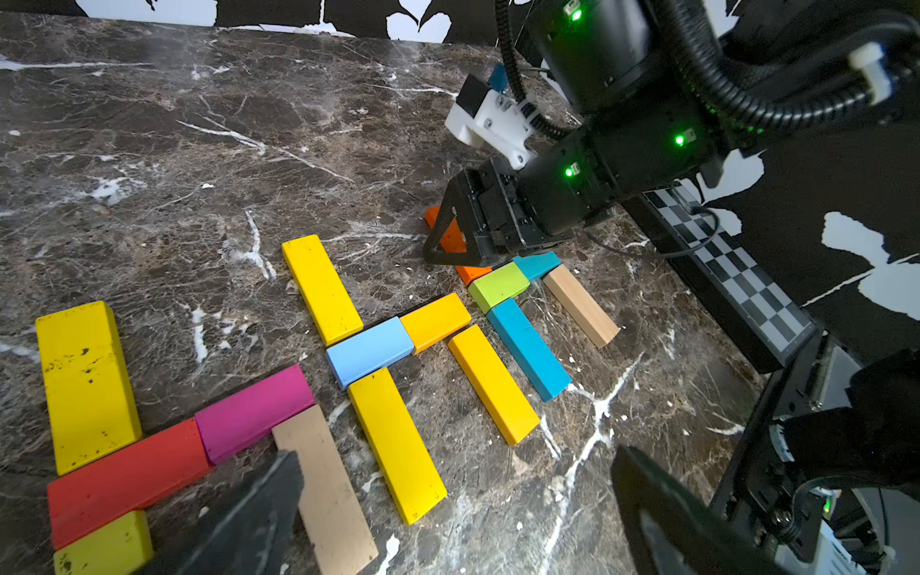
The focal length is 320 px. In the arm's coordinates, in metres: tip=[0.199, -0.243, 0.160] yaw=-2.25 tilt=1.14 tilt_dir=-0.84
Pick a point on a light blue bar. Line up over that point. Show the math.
Light blue bar: pixel (372, 350)
Going straight down, the gripper lands at: (375, 503)
Gap right in the picture ≈ -0.018 m
Gap up in the picture ≈ 0.089 m
Picture right, in the arm's axes = (cos(yaw), sin(yaw)) = (cos(-2.25), sin(-2.25)) = (-0.628, -0.778)
Picture up, in the arm's axes = (-sin(yaw), cos(yaw)) = (0.778, -0.628)
Move = gap right × picture right + gap up × picture up = -0.018 × (-0.628, -0.778) + 0.089 × (0.778, -0.628) = (0.081, -0.042) m
Target = tip + move = (0.199, -0.243) + (0.081, -0.042) = (0.280, -0.285) m
Distance to move = √(0.081² + (-0.042)²) = 0.091 m
Lined up before moving (within 0.02 m)? 0.091 ≥ 0.02, so no
